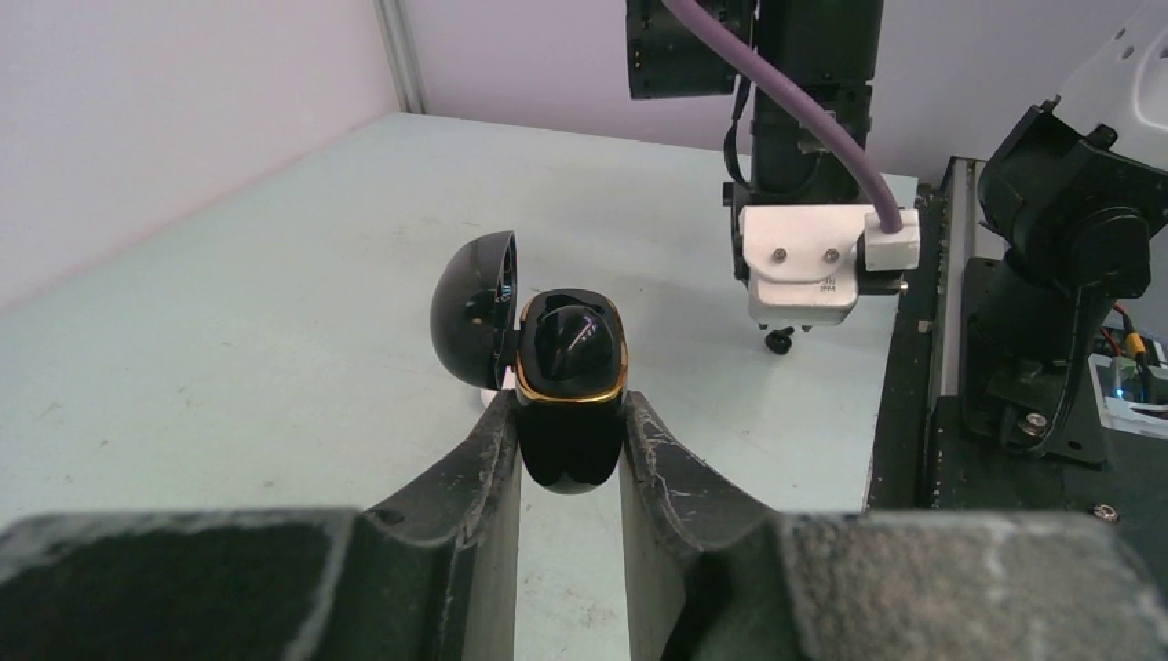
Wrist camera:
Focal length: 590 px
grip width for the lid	1.6 centimetres.
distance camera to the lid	10.9 centimetres.
